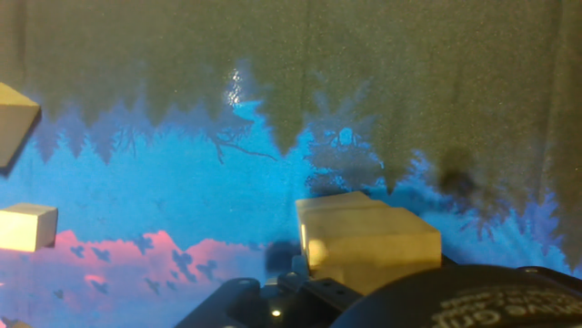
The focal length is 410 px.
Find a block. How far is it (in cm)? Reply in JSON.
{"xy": [27, 219], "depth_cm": 31.2}
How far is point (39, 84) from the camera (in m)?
0.33
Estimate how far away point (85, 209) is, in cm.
34.3
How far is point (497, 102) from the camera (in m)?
0.36
